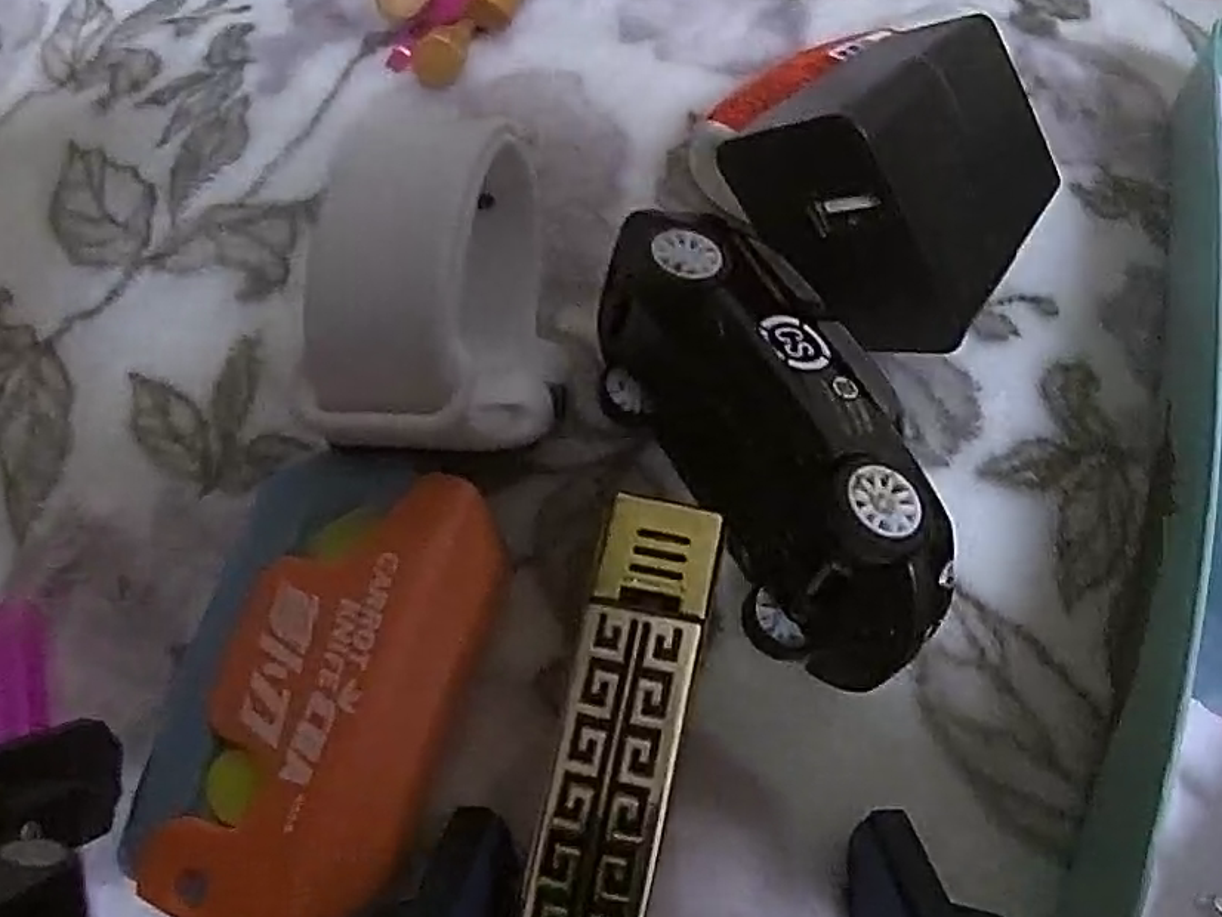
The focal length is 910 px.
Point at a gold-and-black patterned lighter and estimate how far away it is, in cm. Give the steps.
Position in the image: (641, 633)
Opposite edges: (548, 795), (664, 820)
Size in the image = √((664 - 548)² + (820 - 795)²) = 119 px
Actual size ≈ 1.4 cm
Depth = focal length × actual size / size in the image = 910 × 1.4 / 119 = 10.7 cm
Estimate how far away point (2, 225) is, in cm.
16.5
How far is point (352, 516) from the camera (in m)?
0.119
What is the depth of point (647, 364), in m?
0.130
